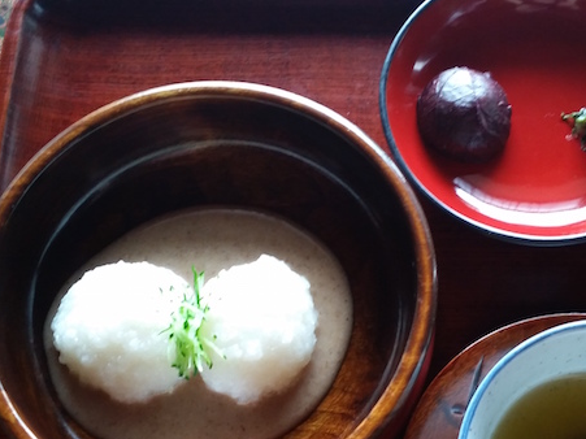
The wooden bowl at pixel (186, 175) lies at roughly 37.0 centimeters from the camera.
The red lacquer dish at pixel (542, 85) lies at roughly 39.7 centimeters from the camera.
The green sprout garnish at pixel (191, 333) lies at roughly 34.5 centimeters from the camera.
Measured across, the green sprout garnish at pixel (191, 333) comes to 1.4 centimeters.
